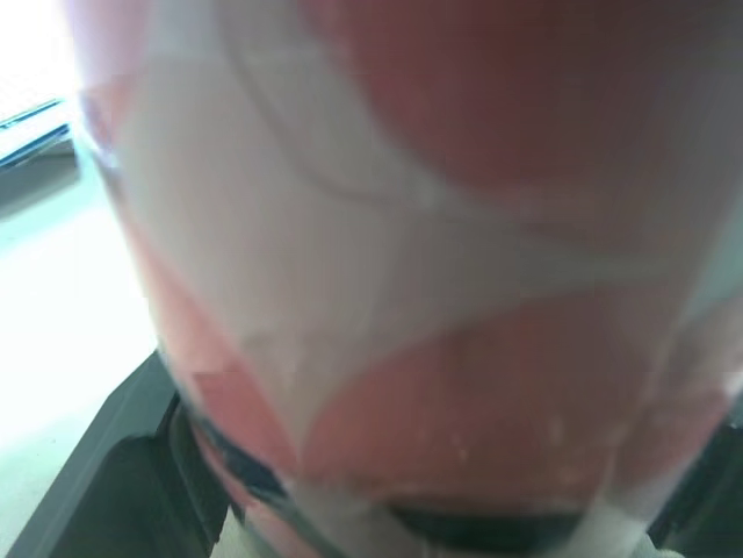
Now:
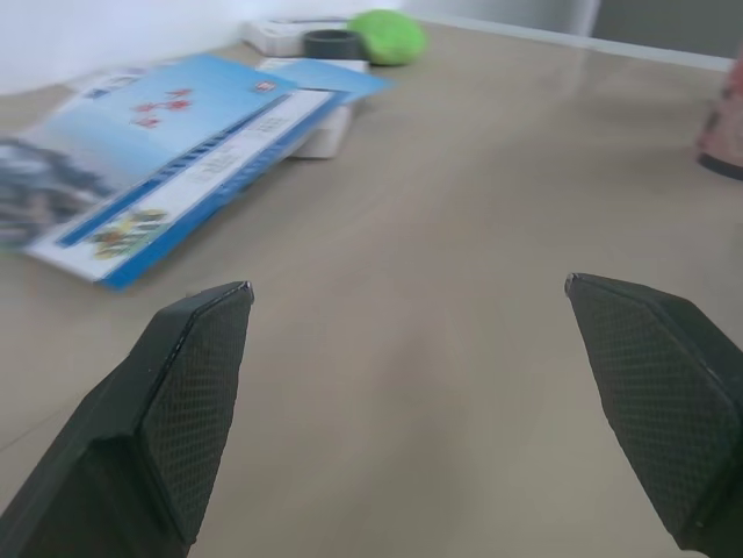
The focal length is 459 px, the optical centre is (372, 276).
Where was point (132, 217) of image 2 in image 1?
out of view
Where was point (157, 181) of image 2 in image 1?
out of view
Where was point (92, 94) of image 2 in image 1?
out of view
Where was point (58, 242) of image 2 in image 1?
out of view
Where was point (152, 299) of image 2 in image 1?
out of view
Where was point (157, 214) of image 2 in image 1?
out of view
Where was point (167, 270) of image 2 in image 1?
out of view
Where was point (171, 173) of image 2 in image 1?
out of view
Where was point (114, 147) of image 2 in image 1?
out of view
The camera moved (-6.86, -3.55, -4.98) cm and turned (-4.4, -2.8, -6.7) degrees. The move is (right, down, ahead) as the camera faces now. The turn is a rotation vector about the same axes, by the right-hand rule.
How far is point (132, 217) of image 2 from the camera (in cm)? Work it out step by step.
Match in image 1: out of view, so can't triangulate
Depth ≈ 21.5 cm
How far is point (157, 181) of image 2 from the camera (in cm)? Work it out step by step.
Match in image 1: out of view, so can't triangulate
Depth ≈ 23.8 cm
